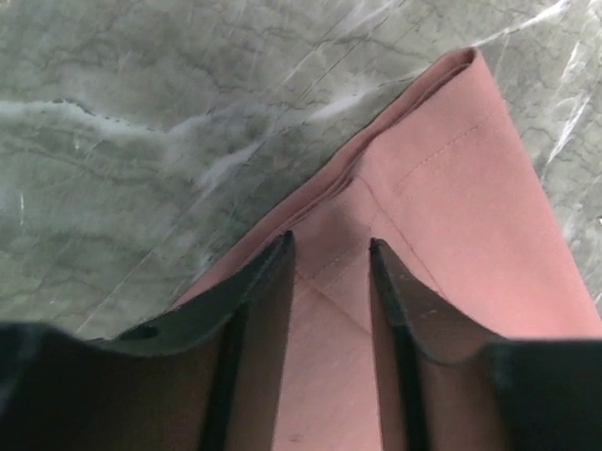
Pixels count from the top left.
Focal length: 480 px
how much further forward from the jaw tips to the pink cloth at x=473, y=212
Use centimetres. 3.2
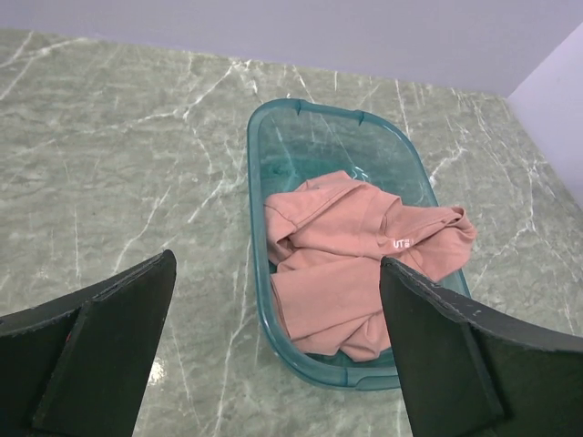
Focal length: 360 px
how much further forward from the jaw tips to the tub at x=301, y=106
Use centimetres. 35.3
